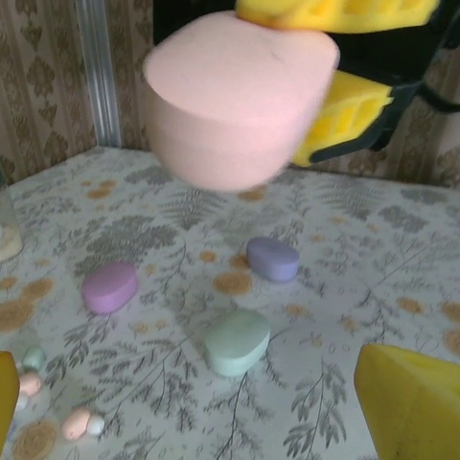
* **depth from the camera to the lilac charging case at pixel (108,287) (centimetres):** 34
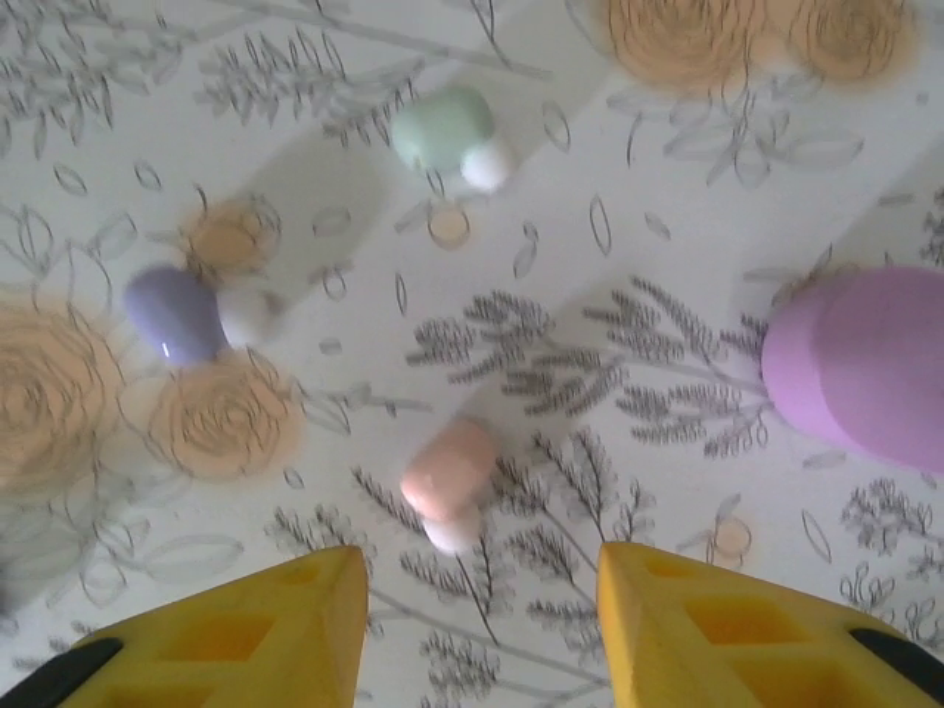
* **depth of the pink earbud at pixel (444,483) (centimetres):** 12
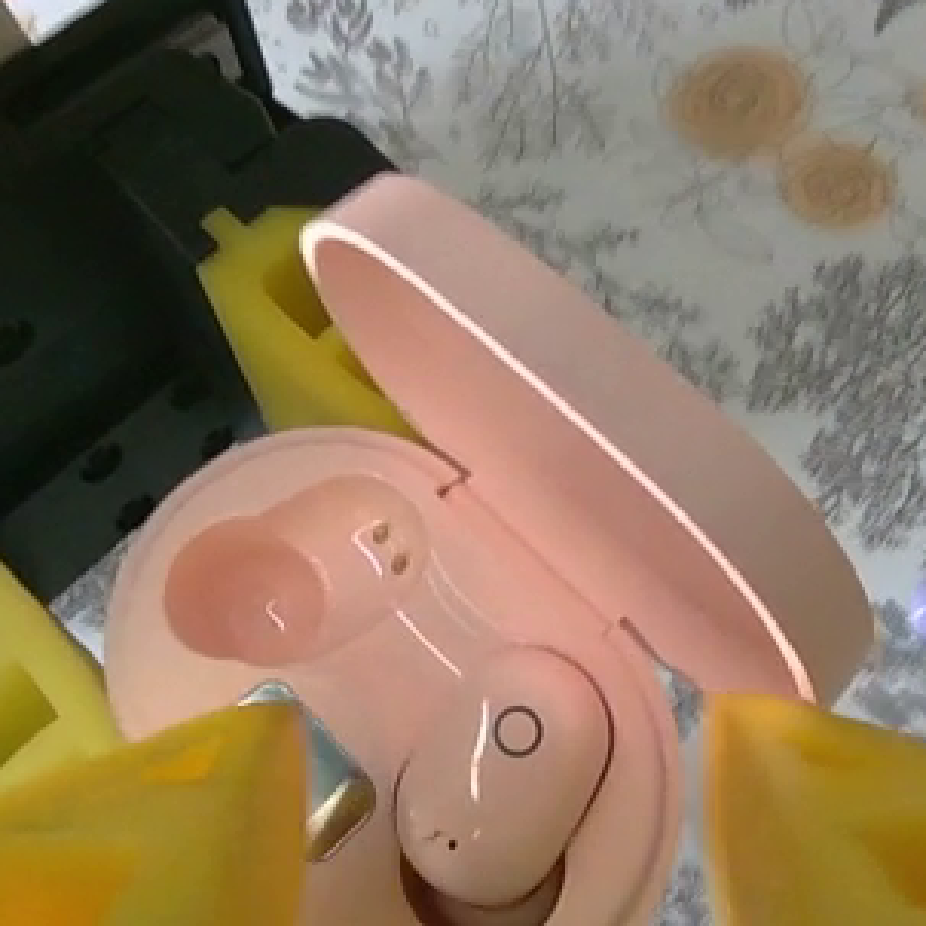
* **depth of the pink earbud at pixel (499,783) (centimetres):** 10
